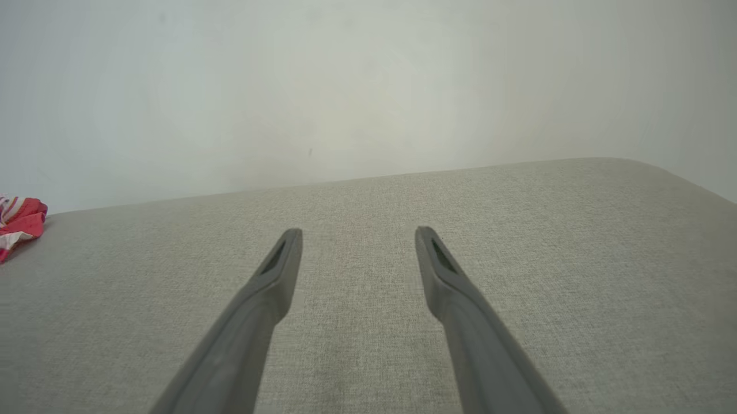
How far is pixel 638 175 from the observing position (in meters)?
0.311

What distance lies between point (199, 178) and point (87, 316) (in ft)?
1.259

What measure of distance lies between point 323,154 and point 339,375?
41.1 cm

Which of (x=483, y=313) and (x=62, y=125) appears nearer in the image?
(x=483, y=313)

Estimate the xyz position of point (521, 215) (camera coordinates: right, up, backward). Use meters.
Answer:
(0.137, -0.009, -0.251)

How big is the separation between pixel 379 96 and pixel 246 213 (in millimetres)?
284

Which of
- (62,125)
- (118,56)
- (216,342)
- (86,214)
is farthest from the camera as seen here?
(62,125)

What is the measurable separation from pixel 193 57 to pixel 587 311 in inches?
22.64

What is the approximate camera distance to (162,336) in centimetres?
18.1

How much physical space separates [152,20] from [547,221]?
0.595 meters

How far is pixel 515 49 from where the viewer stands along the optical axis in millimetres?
419

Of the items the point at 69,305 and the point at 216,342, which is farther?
the point at 69,305

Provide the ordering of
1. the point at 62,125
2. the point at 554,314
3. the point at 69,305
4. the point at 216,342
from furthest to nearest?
the point at 62,125 → the point at 69,305 → the point at 554,314 → the point at 216,342

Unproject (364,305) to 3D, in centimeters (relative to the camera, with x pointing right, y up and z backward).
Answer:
(-0.3, -6.5, -18.6)

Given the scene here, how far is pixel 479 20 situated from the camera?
1.320ft

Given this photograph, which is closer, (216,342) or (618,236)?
(216,342)

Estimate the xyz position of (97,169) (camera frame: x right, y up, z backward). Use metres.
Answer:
(-0.534, 0.074, -0.537)

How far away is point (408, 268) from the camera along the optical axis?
0.686 ft

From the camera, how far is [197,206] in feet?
1.153

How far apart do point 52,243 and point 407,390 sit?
1.413ft

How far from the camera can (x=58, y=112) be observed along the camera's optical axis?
19.05 inches

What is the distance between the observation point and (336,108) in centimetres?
47.1

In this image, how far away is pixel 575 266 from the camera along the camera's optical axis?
0.195 metres
